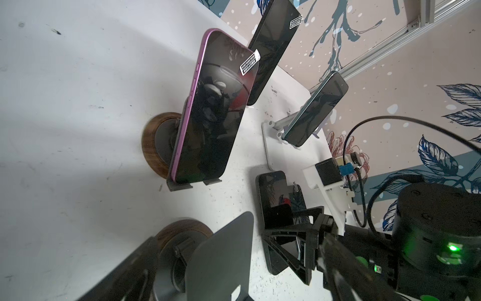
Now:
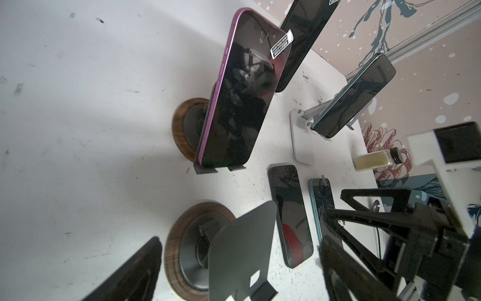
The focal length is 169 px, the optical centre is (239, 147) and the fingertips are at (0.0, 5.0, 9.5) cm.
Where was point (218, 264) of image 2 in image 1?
[197, 284]
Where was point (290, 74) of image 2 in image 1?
[260, 88]
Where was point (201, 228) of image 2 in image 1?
[177, 249]
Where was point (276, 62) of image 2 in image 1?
[245, 78]
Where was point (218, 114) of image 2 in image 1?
[192, 128]
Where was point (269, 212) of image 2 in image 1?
[247, 222]
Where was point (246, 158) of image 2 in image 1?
[221, 171]
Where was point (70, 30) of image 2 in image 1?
[19, 41]
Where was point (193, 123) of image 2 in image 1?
[165, 139]
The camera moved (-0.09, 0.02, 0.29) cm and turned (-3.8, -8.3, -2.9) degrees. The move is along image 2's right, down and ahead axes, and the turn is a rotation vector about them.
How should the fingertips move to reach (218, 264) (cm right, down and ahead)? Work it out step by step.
Same point in image 1: (197, 284)
Lens distortion: small
Corrected for the turn = (197, 284) rotated by (3.8, 8.3, 2.9) degrees = (218, 262)
Shift in y = 262 - 264 = -2 px, too small to triangulate
Depth ≈ 11.4 cm
Right of the camera ≈ -1.4 cm
Down from the camera ≈ 7.4 cm
Offset = (right, down, depth) - fingertips = (-1.4, 7.4, 11.4) - (0.0, 5.0, 9.5) = (-1.4, 2.4, 1.9) cm
Between the fingers? no
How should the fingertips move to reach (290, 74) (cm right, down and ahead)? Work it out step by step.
Same point in image 1: (260, 88)
Lens distortion: small
Corrected for the turn = (260, 88) rotated by (3.8, 8.3, 2.9) degrees = (290, 75)
Shift in y = 75 - 74 = 1 px, too small to triangulate
Depth ≈ 28.1 cm
Right of the camera ≈ 8.6 cm
Down from the camera ≈ -11.4 cm
Offset = (right, down, depth) - fingertips = (8.6, -11.4, 28.1) - (0.0, 5.0, 9.5) = (8.6, -16.4, 18.6) cm
Between the fingers? no
